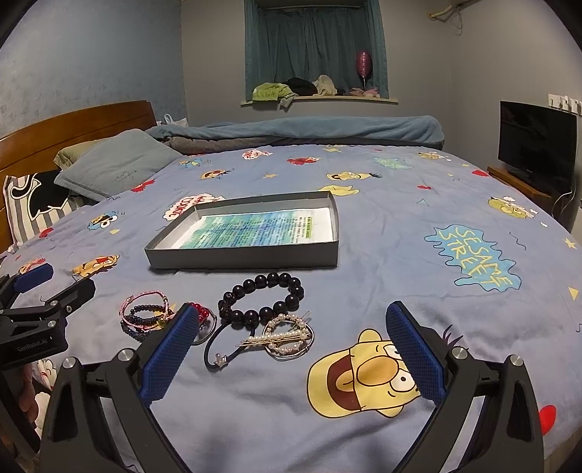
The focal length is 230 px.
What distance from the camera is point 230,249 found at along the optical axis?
0.292m

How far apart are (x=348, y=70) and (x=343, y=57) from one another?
0.192 meters

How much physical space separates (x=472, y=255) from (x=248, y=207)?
419mm

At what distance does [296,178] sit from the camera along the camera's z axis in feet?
2.190

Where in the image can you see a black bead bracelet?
[263, 300]

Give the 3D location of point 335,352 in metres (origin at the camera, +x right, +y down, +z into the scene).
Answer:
(0.039, 0.101, 0.184)

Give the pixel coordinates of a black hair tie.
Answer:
[217,347]

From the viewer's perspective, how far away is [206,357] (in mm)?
191

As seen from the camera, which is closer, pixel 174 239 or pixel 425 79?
pixel 174 239

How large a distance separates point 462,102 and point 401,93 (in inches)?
26.26

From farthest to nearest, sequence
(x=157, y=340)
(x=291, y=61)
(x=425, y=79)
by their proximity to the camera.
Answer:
(x=291, y=61)
(x=425, y=79)
(x=157, y=340)

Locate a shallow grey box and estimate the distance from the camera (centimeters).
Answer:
(244,256), 29.5 centimeters

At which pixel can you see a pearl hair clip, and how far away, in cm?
(287, 336), 19.9 cm

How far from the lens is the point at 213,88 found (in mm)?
2074

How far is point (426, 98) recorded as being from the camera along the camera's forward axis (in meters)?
1.836

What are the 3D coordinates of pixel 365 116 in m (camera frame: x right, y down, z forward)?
(0.765, -1.246, 2.098)

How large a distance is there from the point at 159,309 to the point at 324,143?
1178mm

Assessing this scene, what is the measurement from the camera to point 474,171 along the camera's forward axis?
0.652 meters

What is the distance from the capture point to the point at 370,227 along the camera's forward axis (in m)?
0.370

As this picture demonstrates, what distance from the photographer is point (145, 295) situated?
27.3 centimetres

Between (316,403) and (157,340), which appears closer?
(157,340)
